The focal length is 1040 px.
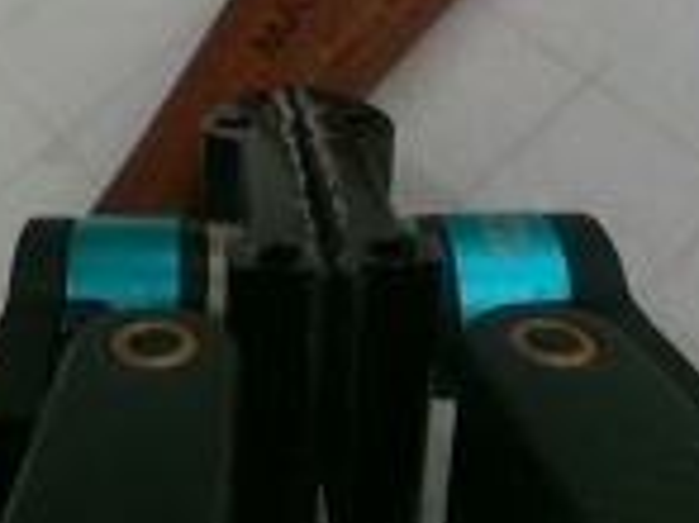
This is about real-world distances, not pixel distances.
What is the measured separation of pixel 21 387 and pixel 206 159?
0.03 meters

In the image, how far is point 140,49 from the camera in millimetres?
123

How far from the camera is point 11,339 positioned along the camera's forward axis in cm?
7.5

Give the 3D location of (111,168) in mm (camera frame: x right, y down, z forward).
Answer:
(-28, -11, 117)

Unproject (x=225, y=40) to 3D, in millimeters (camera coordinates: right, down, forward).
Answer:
(-12, -21, 97)

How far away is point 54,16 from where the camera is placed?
0.13 m

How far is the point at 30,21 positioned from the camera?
0.13 m

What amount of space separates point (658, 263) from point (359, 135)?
0.124 feet

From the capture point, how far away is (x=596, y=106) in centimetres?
11.6

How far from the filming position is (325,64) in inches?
3.81

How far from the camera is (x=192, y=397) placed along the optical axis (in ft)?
0.20

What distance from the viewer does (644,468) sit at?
0.199 ft

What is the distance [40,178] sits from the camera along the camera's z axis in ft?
0.38

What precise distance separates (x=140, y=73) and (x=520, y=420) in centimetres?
7.5

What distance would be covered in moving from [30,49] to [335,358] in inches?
2.79

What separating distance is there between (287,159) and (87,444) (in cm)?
3.4

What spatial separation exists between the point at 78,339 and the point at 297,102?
3.3 cm

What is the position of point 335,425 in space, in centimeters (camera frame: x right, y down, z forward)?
(-0.1, 1.2, 7.7)
